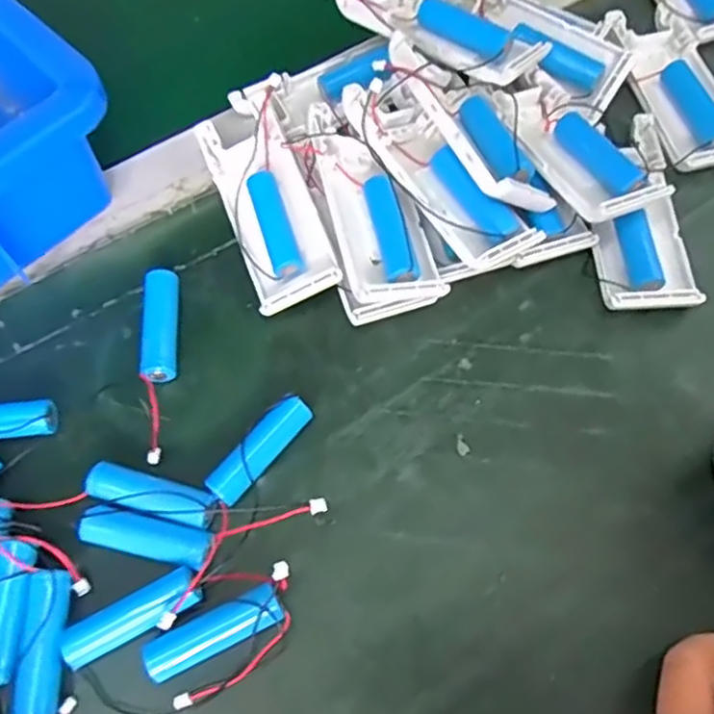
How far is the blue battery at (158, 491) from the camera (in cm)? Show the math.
Edge pixels: (85, 478), (210, 515)
Physical size ≈ 5.1 cm
Apparent size = √((210 - 85)² + (515 - 478)²) = 130 px
Focal length ≈ 680 px
Distance = focal length · physical size / apparent size = 680 · 5.1 / 130 = 26.7 cm
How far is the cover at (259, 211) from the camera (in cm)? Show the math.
Edge pixels: (232, 94), (307, 299)
Physical size ≈ 10.1 cm
Apparent size = √((307 - 232)² + (299 - 94)²) = 218 px
Distance = focal length · physical size / apparent size = 680 · 10.1 / 218 = 31.5 cm
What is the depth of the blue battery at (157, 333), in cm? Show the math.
Edge pixels: (161, 269), (158, 383)
Physical size ≈ 5.0 cm
Apparent size = √((161 - 158)² + (383 - 269)²) = 114 px
Distance = focal length · physical size / apparent size = 680 · 5.0 / 114 = 29.8 cm
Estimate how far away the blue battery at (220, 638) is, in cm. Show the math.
Edge pixels: (145, 668), (278, 600)
Physical size ≈ 5.3 cm
Apparent size = √((278 - 145)² + (668 - 600)²) = 149 px
Distance = focal length · physical size / apparent size = 680 · 5.3 / 149 = 24.2 cm
